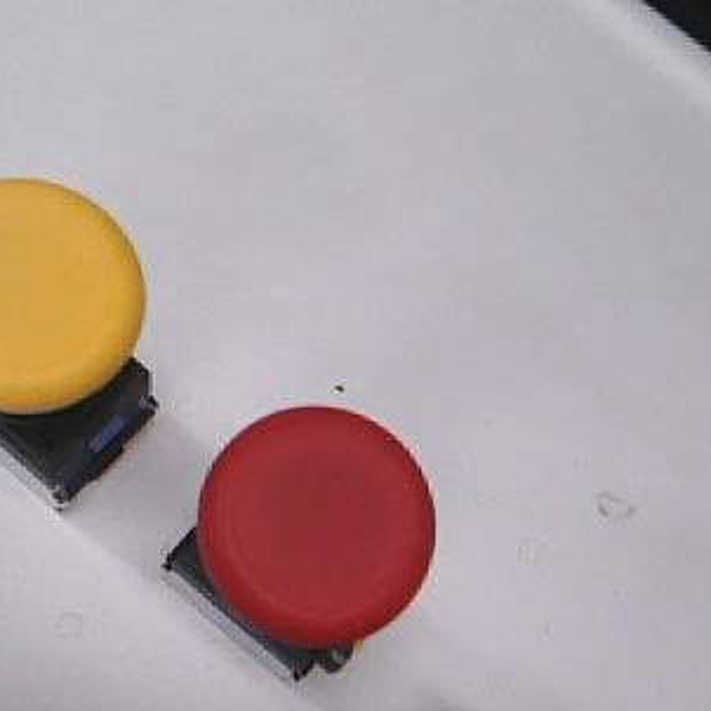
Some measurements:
Numbering them 1 and 2 from the right in this photo, which gets number 1, the red button at [314, 523] or the yellow button at [22, 281]? Answer: The red button
Which direction, right or left, should a viewer glance to move from the red button at [314, 523] over to the yellow button at [22, 281] in this picture? Answer: Left
